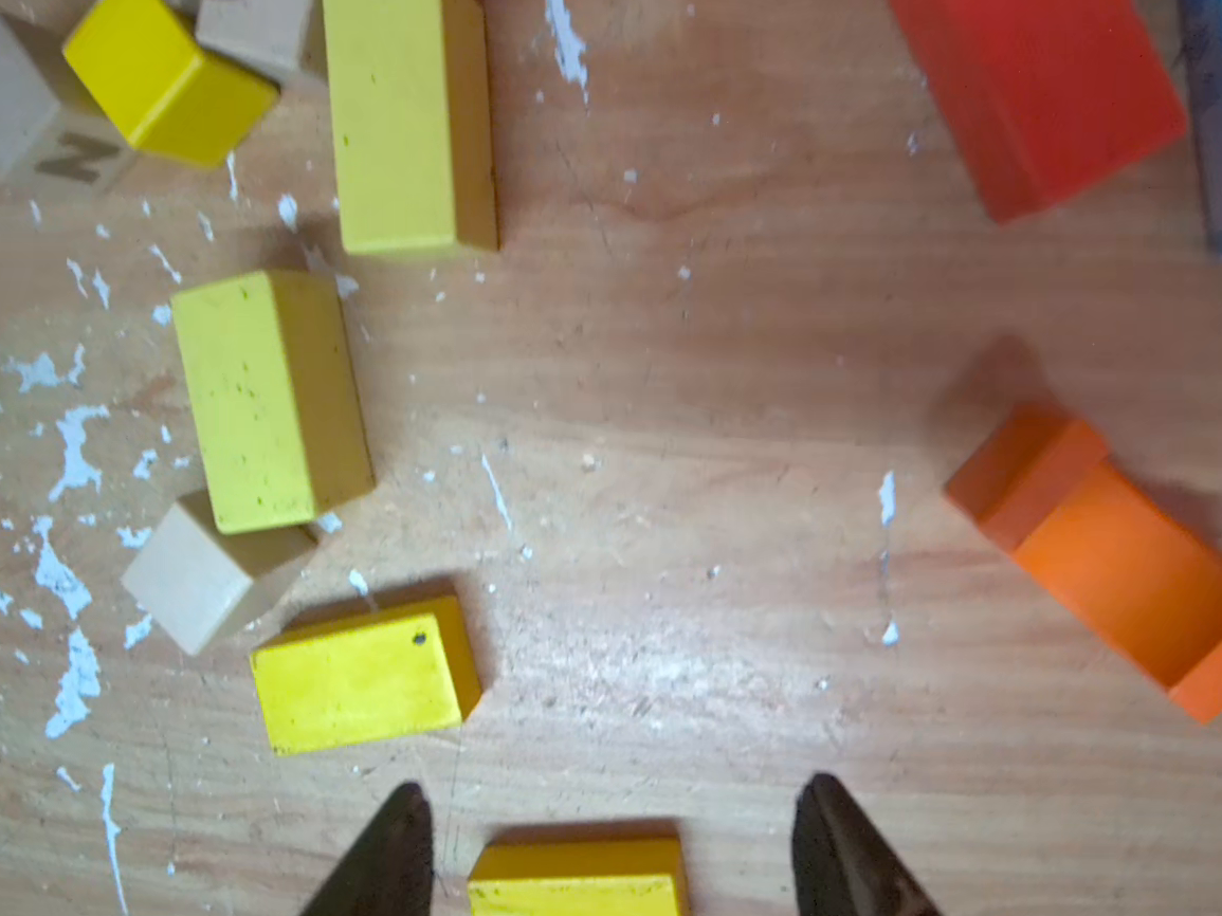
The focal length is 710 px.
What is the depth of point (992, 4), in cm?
14.0
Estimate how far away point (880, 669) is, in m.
0.186
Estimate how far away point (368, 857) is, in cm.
7.9
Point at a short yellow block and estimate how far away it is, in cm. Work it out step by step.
Pixel: (172, 95)
Opposite edges: (119, 129), (194, 40)
Apparent size = sqrt((194 - 119)**2 + (129 - 40)**2) = 116 px
Actual size ~ 2.9 cm
Distance = focal length * actual size / apparent size = 710 * 2.9 / 116 = 17.8 cm
